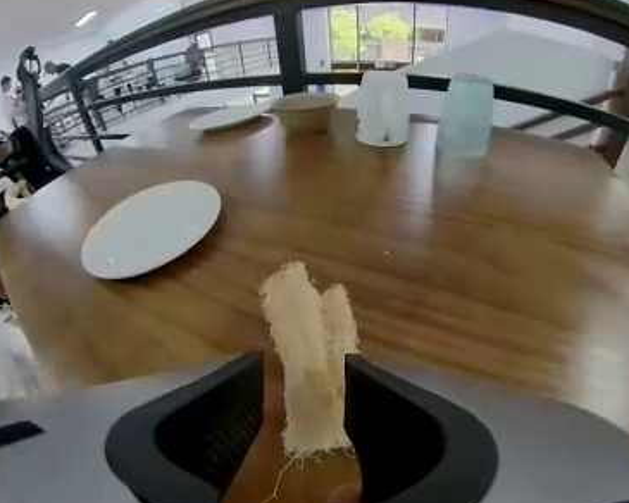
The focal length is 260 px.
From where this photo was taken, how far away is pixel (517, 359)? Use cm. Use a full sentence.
From the viewpoint of this photo, pixel (517, 359) is 12.8 cm away.
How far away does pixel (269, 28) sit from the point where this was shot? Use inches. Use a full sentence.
The distance from the camera to pixel (269, 28) is 148.1 in.
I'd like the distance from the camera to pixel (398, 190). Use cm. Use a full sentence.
The range from the camera to pixel (398, 190) is 26.3 cm.
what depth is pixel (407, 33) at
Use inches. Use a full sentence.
The distance from the camera to pixel (407, 33) is 147.5 in.
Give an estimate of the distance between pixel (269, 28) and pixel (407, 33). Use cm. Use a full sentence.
The 3D distance between pixel (269, 28) and pixel (407, 33) comes to 255.9 cm.
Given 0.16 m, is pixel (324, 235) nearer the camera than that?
No
